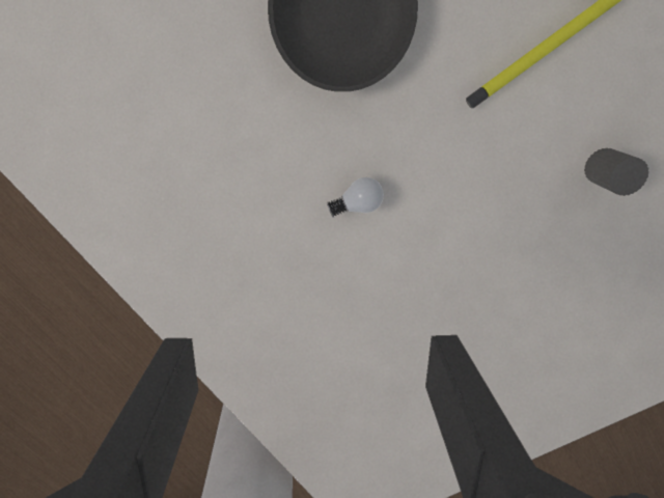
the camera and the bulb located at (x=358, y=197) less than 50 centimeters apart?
yes

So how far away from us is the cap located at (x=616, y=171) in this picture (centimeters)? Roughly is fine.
29 centimeters

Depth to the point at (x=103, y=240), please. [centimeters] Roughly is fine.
32 centimeters

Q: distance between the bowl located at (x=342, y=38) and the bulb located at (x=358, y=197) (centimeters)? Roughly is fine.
10 centimeters

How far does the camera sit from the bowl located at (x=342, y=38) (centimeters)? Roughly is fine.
27 centimeters

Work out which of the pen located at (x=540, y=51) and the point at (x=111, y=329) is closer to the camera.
the pen located at (x=540, y=51)

